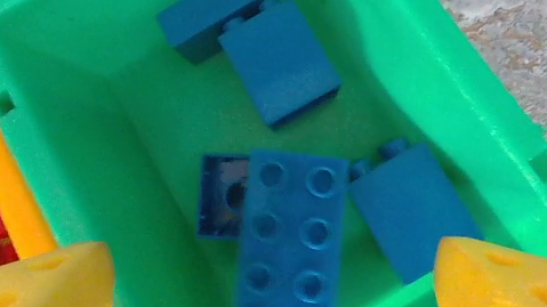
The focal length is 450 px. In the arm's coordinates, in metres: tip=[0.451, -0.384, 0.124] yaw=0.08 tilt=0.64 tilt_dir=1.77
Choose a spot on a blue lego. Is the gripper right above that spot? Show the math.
Blue lego: pixel (410, 204)
Going straight down, the gripper lands at: (291, 224)
Error right in the image ≈ 0.042 m
Error up in the image ≈ 0.010 m
Image right, in the arm's axes = (cos(yaw), sin(yaw)) = (cos(0.08), sin(0.08)) = (0.997, 0.080)
Image up, in the arm's axes = (-sin(yaw), cos(yaw)) = (-0.080, 0.997)
Move = error right × image right + error up × image up = 0.042 × (0.997, 0.080) + 0.010 × (-0.080, 0.997) = (0.041, 0.013) m
Goal = tip + move = (0.451, -0.384) + (0.041, 0.013) = (0.492, -0.371) m
Length of the move = √(0.041² + 0.013²) = 0.043 m
Lined up (within 0.02 m)? 0.043 ≥ 0.02, so no
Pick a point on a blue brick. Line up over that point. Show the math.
Blue brick: pixel (280, 62)
Going straight down, the gripper lands at: (291, 224)
Error right in the image ≈ -0.002 m
Error up in the image ≈ 0.059 m
Image right, in the arm's axes = (cos(yaw), sin(yaw)) = (cos(0.08), sin(0.08)) = (0.997, 0.080)
Image up, in the arm's axes = (-sin(yaw), cos(yaw)) = (-0.080, 0.997)
Move = error right × image right + error up × image up = -0.002 × (0.997, 0.080) + 0.059 × (-0.080, 0.997) = (-0.007, 0.059) m
Goal = tip + move = (0.451, -0.384) + (-0.007, 0.059) = (0.444, -0.325) m
Length of the move = √((-0.007)² + 0.059²) = 0.059 m
Lined up before the move (within 0.02 m)? 0.059 ≥ 0.02, so no
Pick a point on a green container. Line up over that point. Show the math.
Green container: pixel (111, 119)
Going straight down, the gripper lands at: (291, 224)
Error right in the image ≈ -0.070 m
Error up in the image ≈ 0.042 m
Image right, in the arm's axes = (cos(yaw), sin(yaw)) = (cos(0.08), sin(0.08)) = (0.997, 0.080)
Image up, in the arm's axes = (-sin(yaw), cos(yaw)) = (-0.080, 0.997)
Move = error right × image right + error up × image up = -0.070 × (0.997, 0.080) + 0.042 × (-0.080, 0.997) = (-0.073, 0.036) m
Goal = tip + move = (0.451, -0.384) + (-0.073, 0.036) = (0.378, -0.348) m
Length of the move = √((-0.073)² + 0.036²) = 0.081 m
Lined up before the move (within 0.02 m)? 0.081 ≥ 0.02, so no
